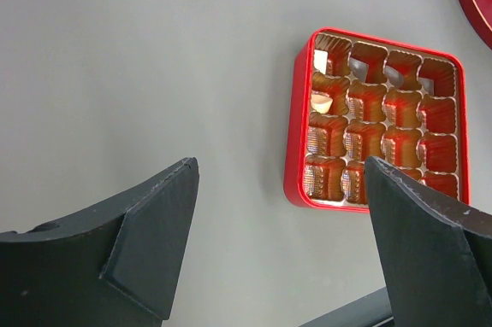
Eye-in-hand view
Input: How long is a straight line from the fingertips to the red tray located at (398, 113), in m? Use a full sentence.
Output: The separation between the fingertips and the red tray located at (398, 113) measures 0.288 meters.
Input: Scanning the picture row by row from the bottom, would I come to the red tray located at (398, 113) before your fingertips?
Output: No.
